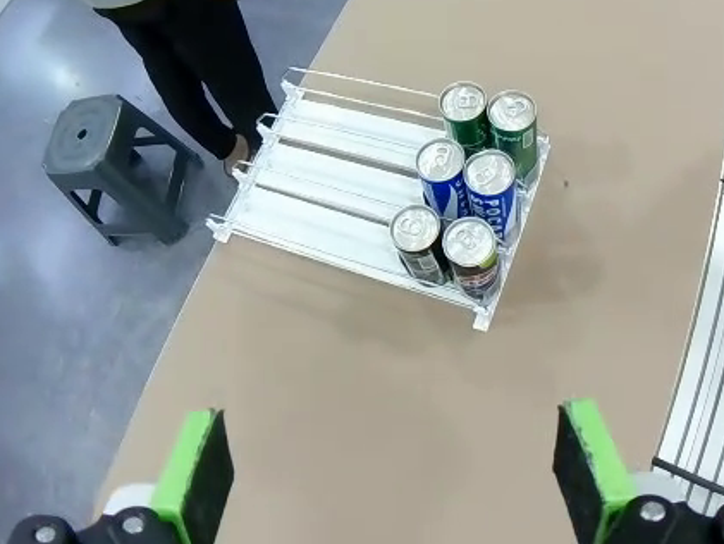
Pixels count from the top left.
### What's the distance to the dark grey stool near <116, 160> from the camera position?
About 162 cm

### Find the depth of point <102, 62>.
About 235 cm

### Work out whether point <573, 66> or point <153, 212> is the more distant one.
Point <153, 212>

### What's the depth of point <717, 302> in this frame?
About 74 cm

